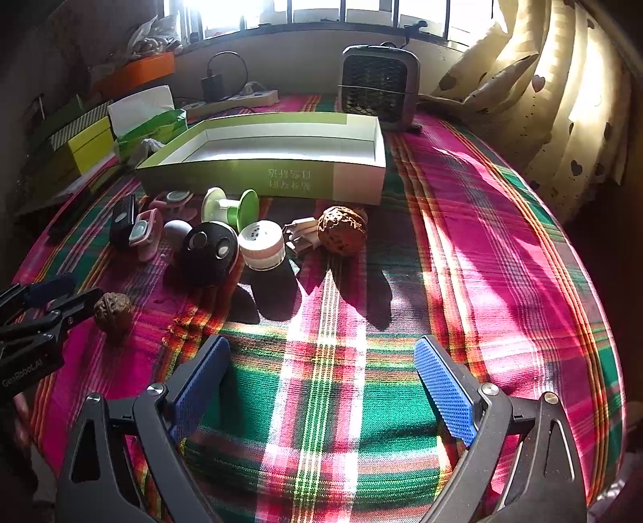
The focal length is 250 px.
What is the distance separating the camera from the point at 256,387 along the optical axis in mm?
103

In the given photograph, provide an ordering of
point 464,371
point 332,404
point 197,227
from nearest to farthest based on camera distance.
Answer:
1. point 464,371
2. point 332,404
3. point 197,227

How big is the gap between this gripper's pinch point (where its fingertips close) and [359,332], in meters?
0.022

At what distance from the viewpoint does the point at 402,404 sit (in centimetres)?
9.6

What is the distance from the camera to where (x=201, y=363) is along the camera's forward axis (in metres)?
0.083

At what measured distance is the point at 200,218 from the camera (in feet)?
0.597

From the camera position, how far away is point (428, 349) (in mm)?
95

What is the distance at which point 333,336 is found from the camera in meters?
0.120

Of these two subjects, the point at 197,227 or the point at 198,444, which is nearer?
the point at 198,444

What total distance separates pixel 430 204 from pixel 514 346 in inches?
5.29

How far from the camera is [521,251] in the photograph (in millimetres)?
159

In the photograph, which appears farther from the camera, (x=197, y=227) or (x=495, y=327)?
(x=197, y=227)

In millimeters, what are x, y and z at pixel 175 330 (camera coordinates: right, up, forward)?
(-81, -34, 120)

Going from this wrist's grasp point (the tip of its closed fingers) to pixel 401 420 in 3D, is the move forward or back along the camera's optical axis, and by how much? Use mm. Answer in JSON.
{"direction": "back", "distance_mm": 39}

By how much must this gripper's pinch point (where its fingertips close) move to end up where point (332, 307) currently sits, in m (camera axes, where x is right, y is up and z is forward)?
(0.006, 0.017, 0.002)

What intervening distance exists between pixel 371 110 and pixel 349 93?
0.135ft

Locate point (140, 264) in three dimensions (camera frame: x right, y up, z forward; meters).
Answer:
(-0.136, 0.005, 0.153)

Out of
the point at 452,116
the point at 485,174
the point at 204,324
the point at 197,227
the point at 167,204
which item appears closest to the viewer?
the point at 204,324

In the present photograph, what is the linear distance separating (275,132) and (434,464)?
351 millimetres

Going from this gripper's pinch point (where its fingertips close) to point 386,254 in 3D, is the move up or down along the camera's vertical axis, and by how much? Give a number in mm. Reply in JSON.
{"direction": "up", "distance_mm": 47}

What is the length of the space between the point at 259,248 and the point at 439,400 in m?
0.116

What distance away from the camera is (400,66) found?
0.739ft

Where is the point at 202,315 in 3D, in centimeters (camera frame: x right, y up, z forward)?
(-6.6, -2.6, 12.7)

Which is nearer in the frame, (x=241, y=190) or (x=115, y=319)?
(x=115, y=319)

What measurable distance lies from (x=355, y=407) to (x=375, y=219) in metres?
0.130

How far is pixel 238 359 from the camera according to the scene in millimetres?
112

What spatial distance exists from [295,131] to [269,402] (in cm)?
29.6
